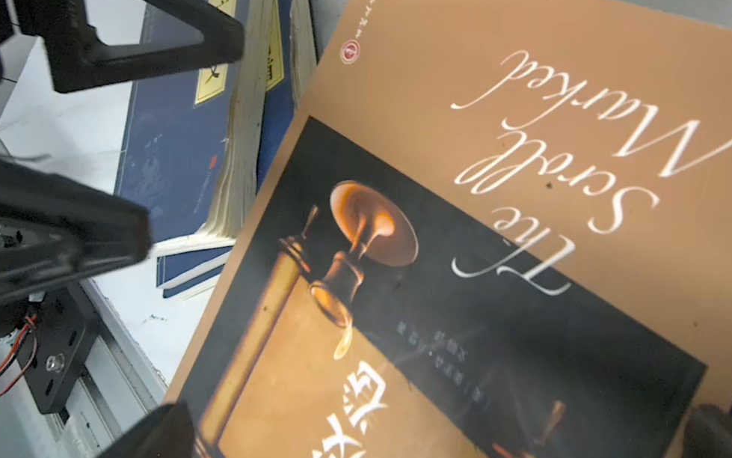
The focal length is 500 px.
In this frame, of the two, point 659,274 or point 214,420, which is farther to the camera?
point 214,420

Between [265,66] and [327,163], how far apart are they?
14.9 centimetres

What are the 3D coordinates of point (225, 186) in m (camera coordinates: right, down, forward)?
(-0.070, -0.022, 0.269)

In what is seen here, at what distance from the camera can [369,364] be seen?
147 mm

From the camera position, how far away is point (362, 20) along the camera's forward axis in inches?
6.50

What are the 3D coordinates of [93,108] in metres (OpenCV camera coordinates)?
(-0.237, -0.103, 0.472)

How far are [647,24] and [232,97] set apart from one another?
0.220 m

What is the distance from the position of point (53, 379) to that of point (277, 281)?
29.9cm

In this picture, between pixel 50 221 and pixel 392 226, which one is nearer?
pixel 50 221

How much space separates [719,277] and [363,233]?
3.71 inches

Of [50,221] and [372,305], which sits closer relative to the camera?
[50,221]

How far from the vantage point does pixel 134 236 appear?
0.126 metres

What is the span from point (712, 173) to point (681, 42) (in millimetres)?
29

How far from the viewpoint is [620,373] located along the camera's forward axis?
10.6cm

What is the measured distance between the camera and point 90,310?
1.293 feet

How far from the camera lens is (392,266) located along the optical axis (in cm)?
14.7

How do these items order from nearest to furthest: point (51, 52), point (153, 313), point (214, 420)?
point (214, 420) → point (51, 52) → point (153, 313)

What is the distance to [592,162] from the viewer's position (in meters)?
0.113

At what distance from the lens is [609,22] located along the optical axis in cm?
11.3

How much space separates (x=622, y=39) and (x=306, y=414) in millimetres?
130

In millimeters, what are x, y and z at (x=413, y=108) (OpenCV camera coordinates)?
(15, -34, 149)

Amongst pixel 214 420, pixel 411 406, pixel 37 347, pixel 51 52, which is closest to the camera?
pixel 411 406

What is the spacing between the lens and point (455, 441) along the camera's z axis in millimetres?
128
